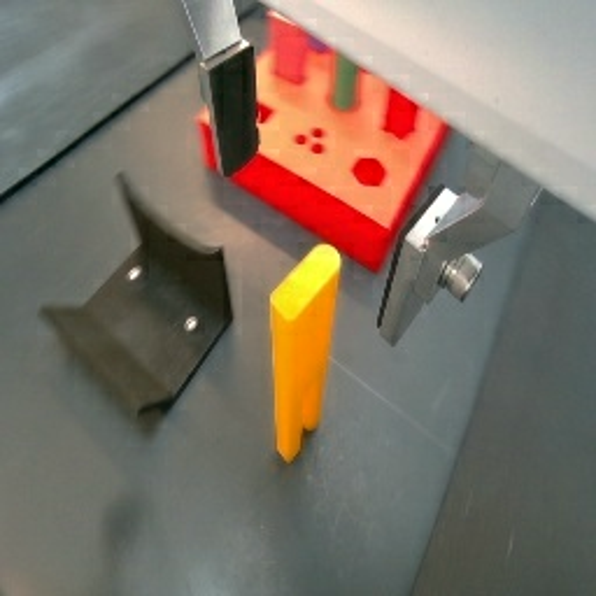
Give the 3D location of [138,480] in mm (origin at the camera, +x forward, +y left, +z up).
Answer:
(275, 116, -105)

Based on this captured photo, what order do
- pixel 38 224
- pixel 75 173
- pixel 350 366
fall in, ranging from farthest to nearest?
pixel 75 173 → pixel 38 224 → pixel 350 366

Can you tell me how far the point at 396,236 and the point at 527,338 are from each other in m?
0.14

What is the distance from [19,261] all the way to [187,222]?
17.1 cm

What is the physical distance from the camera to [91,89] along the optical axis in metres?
0.46

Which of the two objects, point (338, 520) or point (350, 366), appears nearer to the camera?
point (338, 520)

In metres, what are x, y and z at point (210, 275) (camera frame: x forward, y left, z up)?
(0.307, 0.068, 0.014)

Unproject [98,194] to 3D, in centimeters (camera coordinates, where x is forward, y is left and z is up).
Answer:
(41.4, 22.0, 8.9)

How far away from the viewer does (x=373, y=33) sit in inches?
3.00

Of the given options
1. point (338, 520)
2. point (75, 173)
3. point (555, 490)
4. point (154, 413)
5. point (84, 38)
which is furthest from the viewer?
point (84, 38)

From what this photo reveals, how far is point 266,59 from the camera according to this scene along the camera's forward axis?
0.45 metres

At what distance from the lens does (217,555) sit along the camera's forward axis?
0.833 ft

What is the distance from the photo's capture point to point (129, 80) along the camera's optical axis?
1.605ft

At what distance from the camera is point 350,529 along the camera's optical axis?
0.861ft

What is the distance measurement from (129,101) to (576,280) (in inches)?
20.96

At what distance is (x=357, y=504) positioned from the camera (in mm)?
270

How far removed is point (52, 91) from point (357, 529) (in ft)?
1.61

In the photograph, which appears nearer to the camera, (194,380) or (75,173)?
(194,380)

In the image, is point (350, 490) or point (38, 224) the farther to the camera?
point (38, 224)

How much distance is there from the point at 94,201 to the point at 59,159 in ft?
0.27

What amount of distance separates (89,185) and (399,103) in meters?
0.35

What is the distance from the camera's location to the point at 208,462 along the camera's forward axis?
283mm

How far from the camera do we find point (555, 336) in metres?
0.29
